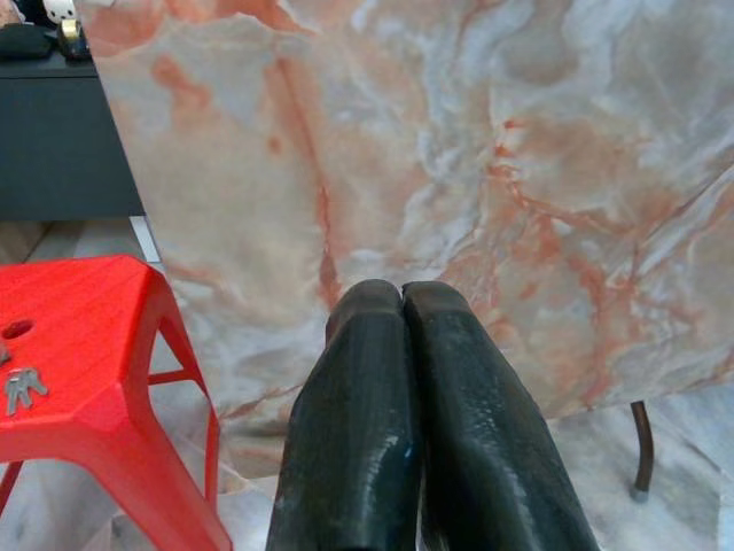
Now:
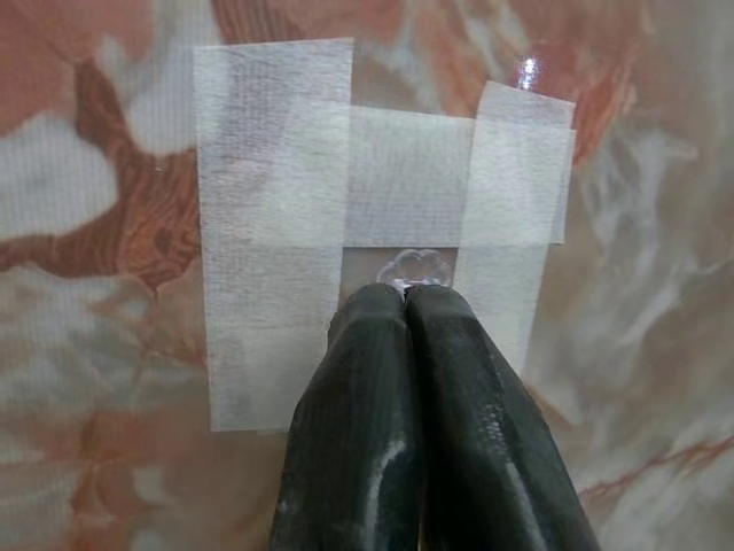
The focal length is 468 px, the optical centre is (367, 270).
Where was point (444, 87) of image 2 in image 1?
out of view
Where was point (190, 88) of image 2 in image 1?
out of view
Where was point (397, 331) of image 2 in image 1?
on the gripper
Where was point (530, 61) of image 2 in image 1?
out of view
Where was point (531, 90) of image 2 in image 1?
out of view
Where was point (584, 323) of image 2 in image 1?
out of view
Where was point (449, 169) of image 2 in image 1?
out of view
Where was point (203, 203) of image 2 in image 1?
out of view
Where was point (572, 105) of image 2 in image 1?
out of view
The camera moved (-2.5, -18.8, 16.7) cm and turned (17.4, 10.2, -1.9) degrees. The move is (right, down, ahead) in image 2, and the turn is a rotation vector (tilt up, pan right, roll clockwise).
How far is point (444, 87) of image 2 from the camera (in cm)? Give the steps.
Same point in image 1: out of view, so can't triangulate
Depth by eye ≈ 11.3 cm
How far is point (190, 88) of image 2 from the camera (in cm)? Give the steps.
Same point in image 1: out of view, so can't triangulate
Depth by eye ≈ 9.6 cm
